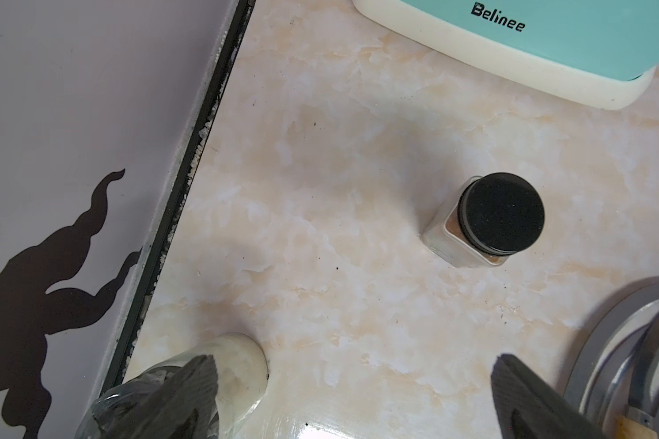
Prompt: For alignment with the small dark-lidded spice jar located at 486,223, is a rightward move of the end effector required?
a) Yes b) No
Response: a) Yes

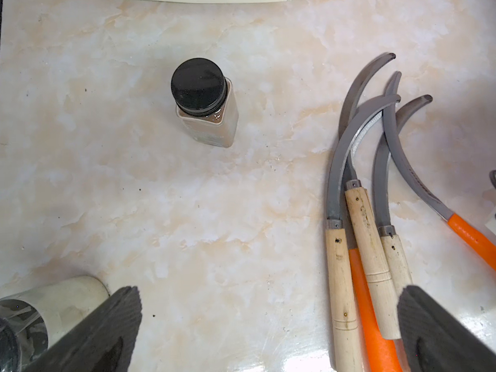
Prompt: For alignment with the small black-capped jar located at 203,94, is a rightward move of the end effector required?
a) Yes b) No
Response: b) No

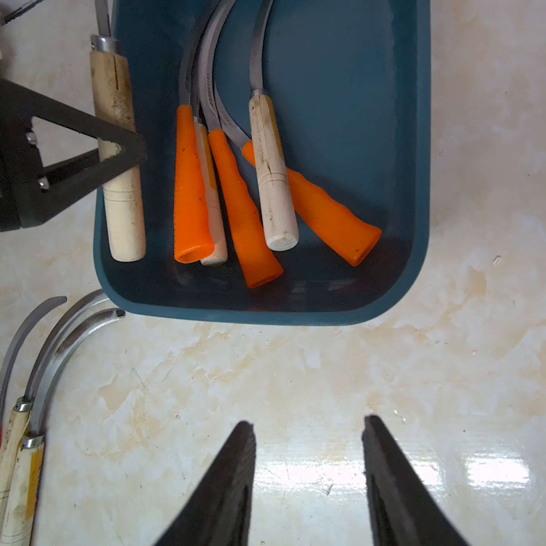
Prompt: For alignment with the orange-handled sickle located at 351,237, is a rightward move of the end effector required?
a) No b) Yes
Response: b) Yes

